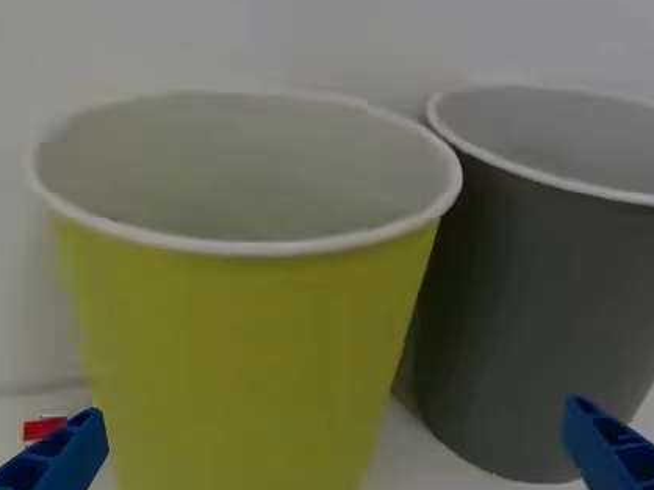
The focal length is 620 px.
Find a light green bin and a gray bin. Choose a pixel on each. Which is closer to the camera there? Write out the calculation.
Light green bin: pixel (249, 368), depth ≈ 25.8 cm
Gray bin: pixel (578, 290), depth ≈ 33.2 cm
Comparison: 25.8 < 33.2
Closer to the camera: light green bin
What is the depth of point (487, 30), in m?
0.434
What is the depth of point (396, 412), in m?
0.479
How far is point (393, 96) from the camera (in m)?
0.433
